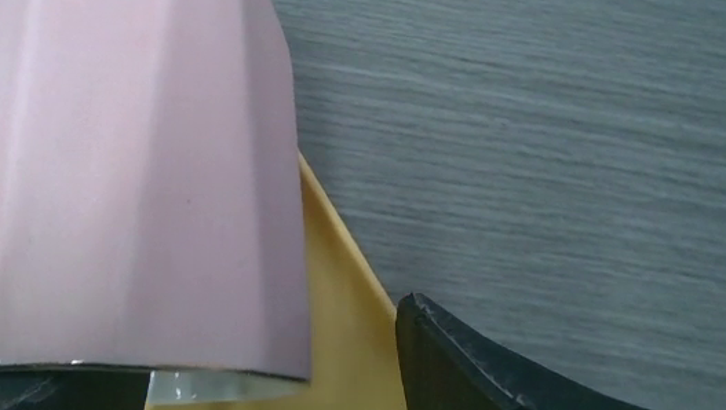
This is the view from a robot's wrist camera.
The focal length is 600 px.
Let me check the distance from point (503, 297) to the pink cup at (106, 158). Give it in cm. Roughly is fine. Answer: 12
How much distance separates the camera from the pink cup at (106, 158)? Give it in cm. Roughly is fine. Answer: 10
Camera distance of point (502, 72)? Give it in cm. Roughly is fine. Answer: 21
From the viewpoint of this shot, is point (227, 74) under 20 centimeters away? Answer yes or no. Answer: yes
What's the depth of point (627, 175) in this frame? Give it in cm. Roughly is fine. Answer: 20
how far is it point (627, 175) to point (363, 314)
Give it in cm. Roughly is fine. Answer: 10
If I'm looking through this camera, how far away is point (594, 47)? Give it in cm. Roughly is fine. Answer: 21
